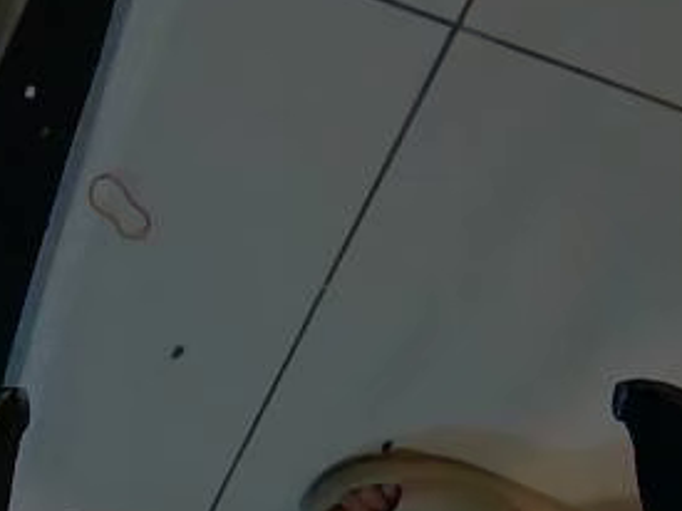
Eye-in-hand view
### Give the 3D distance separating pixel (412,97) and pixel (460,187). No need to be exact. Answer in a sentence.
distance from pixel (412,97) to pixel (460,187) is roughly 7 centimetres

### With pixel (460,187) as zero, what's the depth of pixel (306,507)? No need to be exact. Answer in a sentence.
Taking pixel (460,187) as the reference, pixel (306,507) is farther away by 14 centimetres.

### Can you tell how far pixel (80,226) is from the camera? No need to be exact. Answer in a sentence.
The distance from the camera to pixel (80,226) is 63 centimetres.

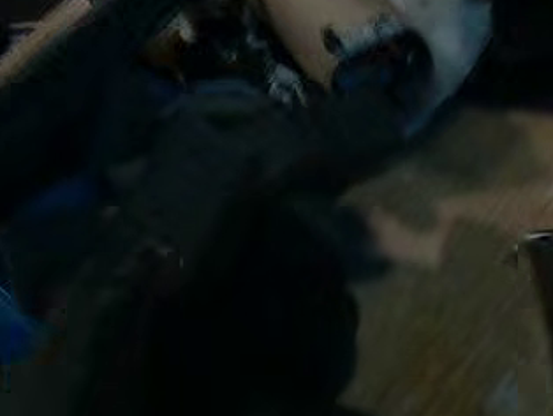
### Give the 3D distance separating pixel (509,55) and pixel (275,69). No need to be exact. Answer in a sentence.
distance from pixel (509,55) to pixel (275,69) is roughly 8 centimetres

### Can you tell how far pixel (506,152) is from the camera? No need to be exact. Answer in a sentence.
The distance from the camera to pixel (506,152) is 21 centimetres.

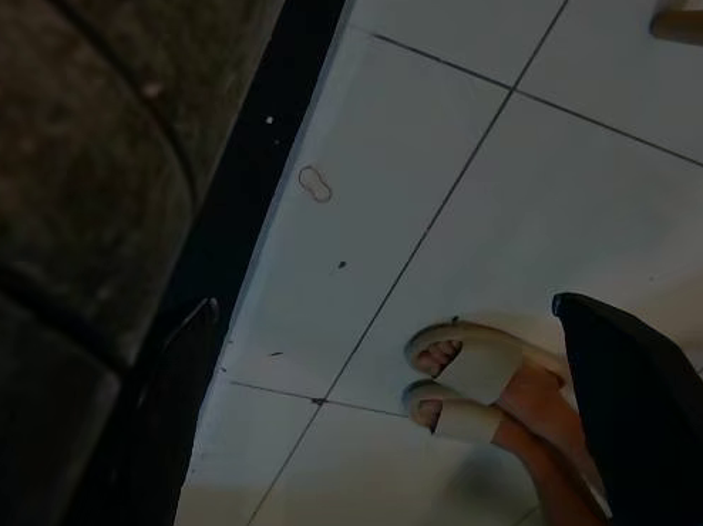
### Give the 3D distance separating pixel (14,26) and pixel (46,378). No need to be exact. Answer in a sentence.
distance from pixel (14,26) to pixel (46,378) is roughly 4 centimetres

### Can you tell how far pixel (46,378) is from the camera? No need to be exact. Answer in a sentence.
The distance from the camera to pixel (46,378) is 7 centimetres.

